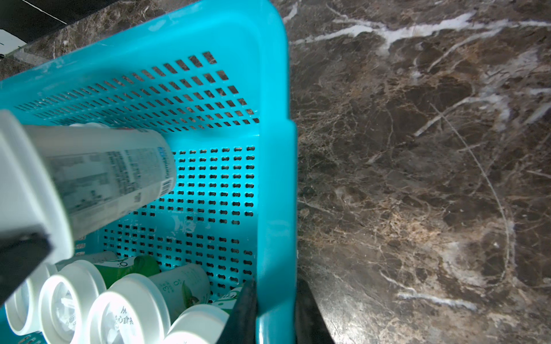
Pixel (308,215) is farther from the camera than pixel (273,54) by 0.100m.
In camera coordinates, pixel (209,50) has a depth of 0.106m.
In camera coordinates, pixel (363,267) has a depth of 0.163m.
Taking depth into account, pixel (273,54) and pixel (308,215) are 0.134m apart.
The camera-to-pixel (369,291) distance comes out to 0.160m.
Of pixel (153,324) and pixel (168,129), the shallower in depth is pixel (153,324).
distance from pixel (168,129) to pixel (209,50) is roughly 0.115m
